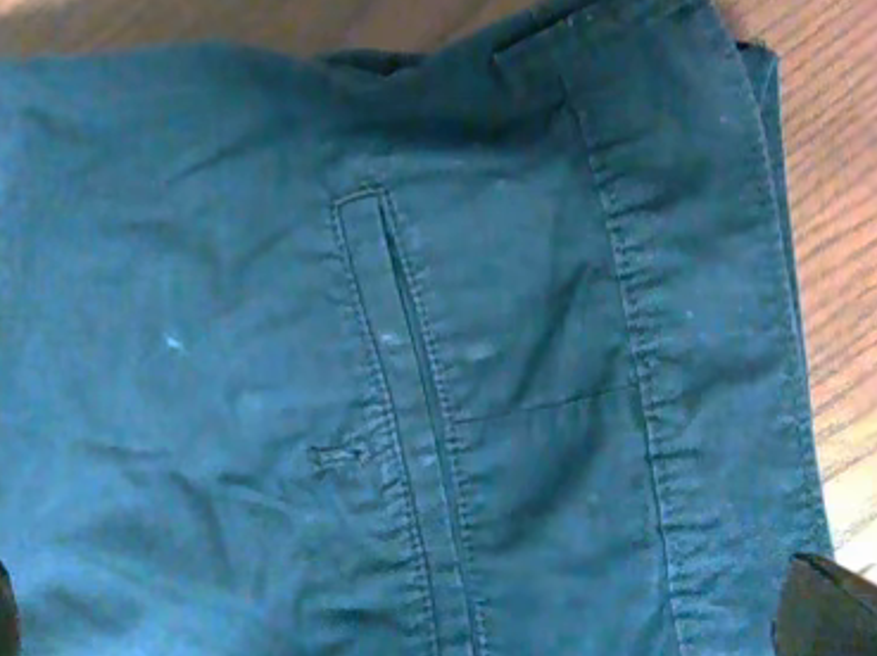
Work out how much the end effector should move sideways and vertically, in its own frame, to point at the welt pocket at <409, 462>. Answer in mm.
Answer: 5 millimeters right; 59 millimeters down.
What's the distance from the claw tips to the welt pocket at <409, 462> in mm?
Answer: 138 millimeters.
